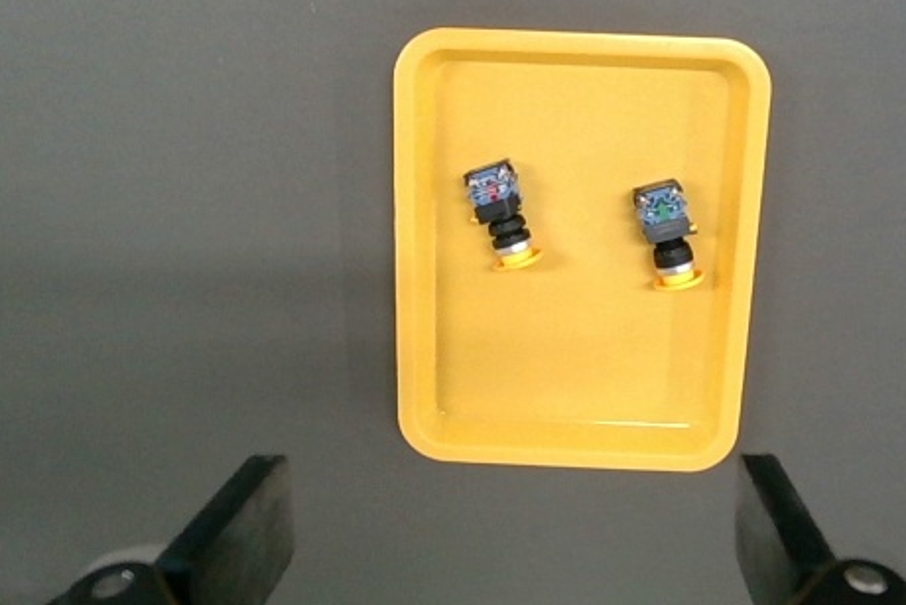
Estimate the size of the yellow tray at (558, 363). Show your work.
Actual size ≈ 33.0 cm
Edges: (566, 464), (584, 34)
Size in the image = √((584 − 566)² + (464 − 34)²) = 430 px
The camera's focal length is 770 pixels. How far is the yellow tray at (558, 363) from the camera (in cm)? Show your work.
Distance = focal length × actual size / size in the image = 770 × 33.0 / 430 = 59.1 cm
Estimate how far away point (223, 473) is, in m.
0.645
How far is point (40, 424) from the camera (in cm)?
64.1
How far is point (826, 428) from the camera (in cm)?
61.6
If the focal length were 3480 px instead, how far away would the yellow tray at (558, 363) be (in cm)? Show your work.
Distance = focal length × actual size / size in the image = 3480 × 33.0 / 430 = 267.1 cm
